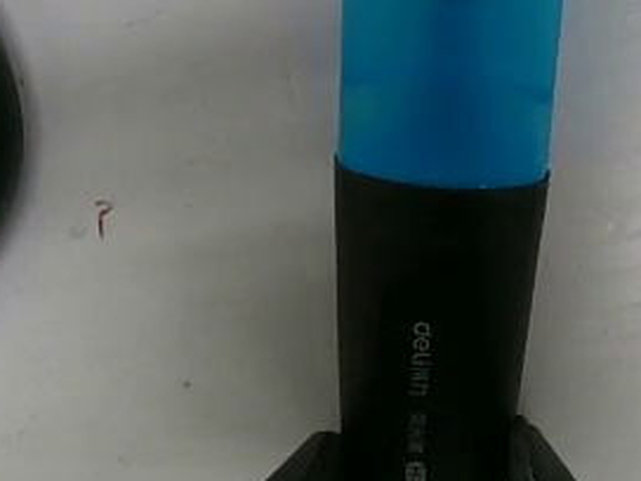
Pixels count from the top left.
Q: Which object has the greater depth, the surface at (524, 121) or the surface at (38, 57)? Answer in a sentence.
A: I think the surface at (38, 57).
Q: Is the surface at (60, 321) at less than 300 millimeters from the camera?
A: yes
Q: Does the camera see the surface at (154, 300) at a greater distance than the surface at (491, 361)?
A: yes
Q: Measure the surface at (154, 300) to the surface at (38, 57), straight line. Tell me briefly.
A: roughly 38 millimeters
